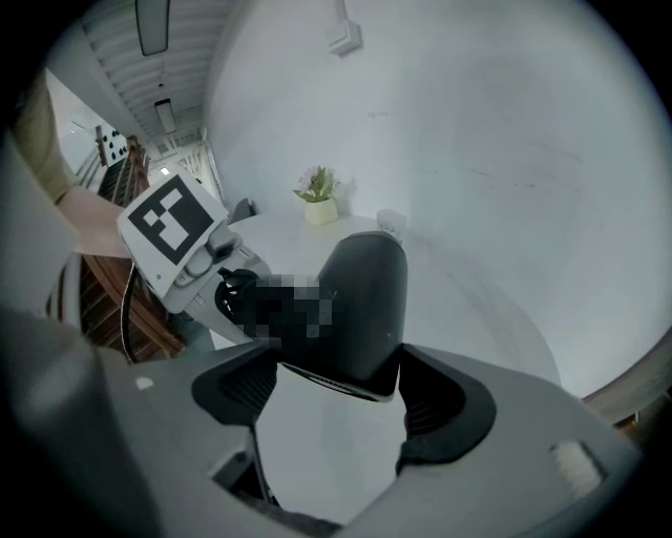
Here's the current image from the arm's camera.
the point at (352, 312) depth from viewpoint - 3.3 inches
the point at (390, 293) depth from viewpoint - 3.7 inches
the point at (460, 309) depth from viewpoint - 9.3 inches
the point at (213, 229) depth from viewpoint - 4.9 inches
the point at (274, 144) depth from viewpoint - 27.1 inches
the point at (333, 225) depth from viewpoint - 21.0 inches
